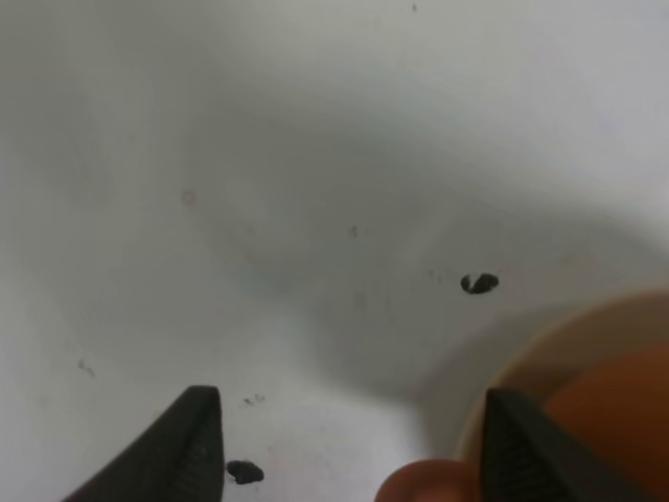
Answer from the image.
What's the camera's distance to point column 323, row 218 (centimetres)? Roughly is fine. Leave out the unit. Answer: 16
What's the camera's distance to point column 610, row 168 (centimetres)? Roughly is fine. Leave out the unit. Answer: 17
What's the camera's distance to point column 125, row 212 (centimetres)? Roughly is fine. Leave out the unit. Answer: 16
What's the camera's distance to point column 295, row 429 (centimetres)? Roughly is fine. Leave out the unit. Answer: 17
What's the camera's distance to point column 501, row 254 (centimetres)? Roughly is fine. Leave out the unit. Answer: 17
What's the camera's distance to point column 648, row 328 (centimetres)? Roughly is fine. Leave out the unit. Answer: 17
